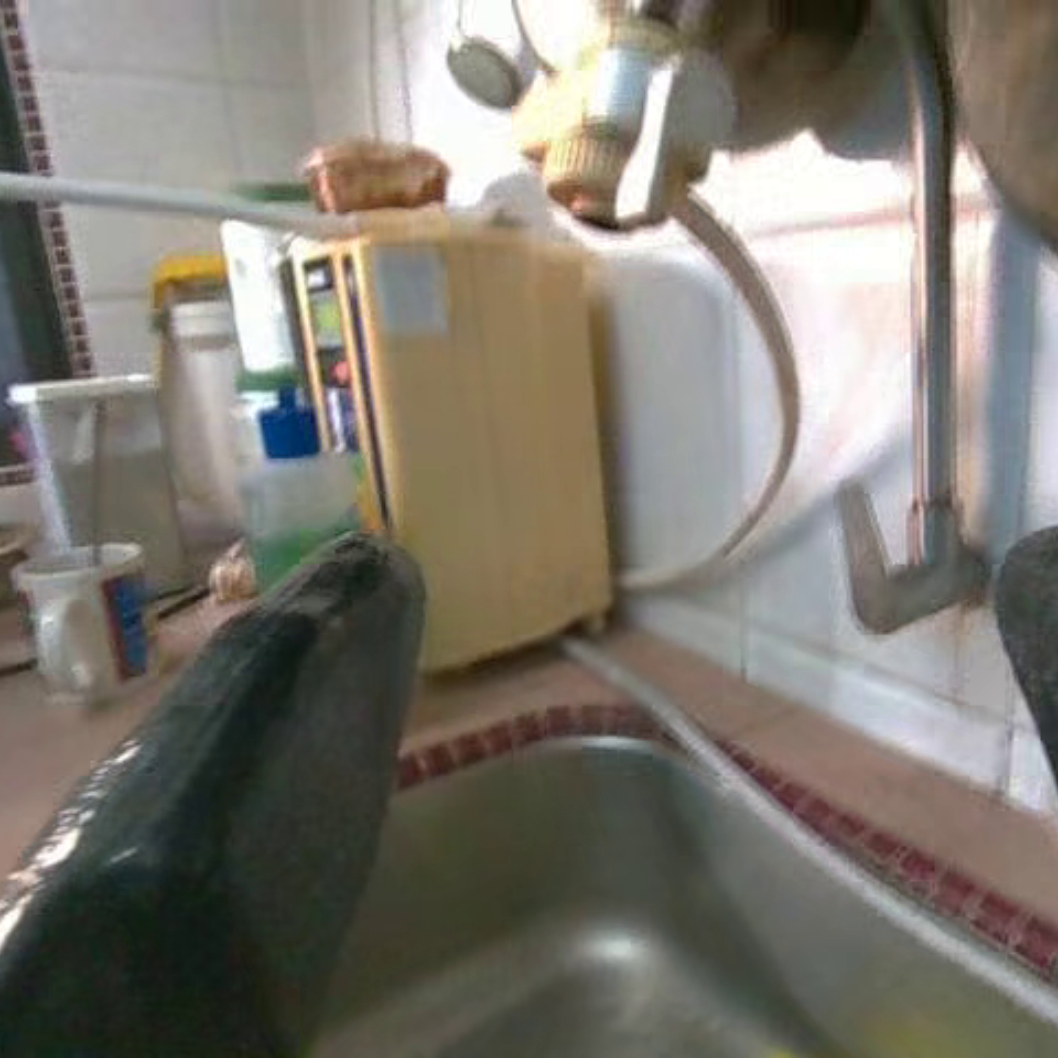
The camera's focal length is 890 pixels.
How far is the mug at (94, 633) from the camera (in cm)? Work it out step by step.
Real size ≈ 10.9 cm
Opposite edges: (73, 548), (111, 698)
Apparent size = √((111 − 73)² + (698 − 548)²) = 155 px
Depth = focal length × real size / apparent size = 890 × 10.9 / 155 = 62.6 cm
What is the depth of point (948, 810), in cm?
41.4
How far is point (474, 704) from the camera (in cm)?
54.4
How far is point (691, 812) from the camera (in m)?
0.479
